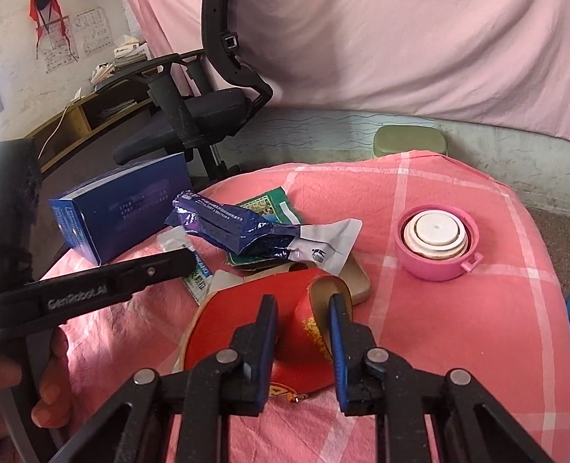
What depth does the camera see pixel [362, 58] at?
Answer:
~723 mm
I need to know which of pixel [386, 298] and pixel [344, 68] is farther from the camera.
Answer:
pixel [344, 68]
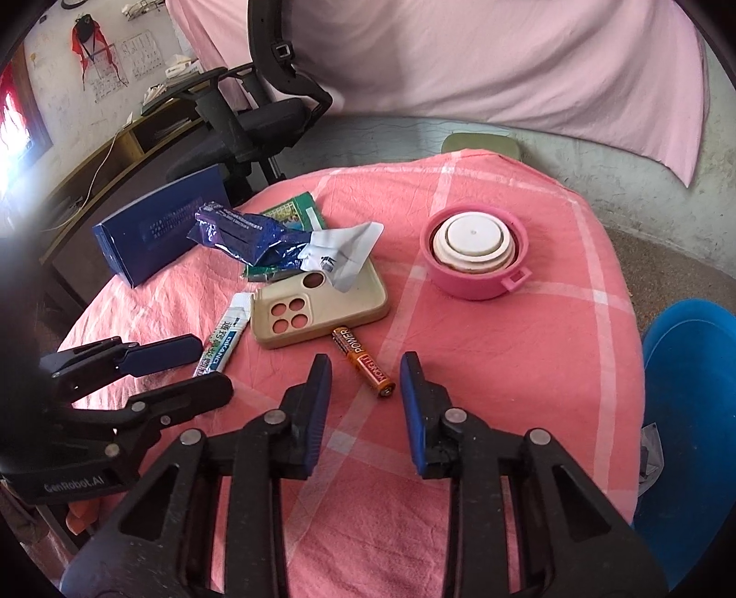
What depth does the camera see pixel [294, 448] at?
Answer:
~67 mm
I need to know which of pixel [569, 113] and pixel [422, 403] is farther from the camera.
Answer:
pixel [569, 113]
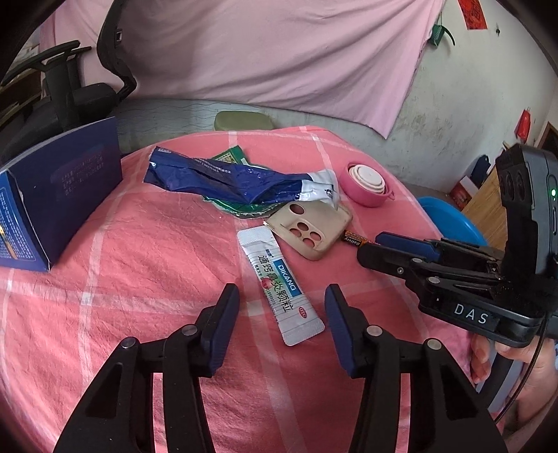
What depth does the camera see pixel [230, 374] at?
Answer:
~80 mm
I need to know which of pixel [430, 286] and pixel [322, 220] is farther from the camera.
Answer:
pixel [322, 220]
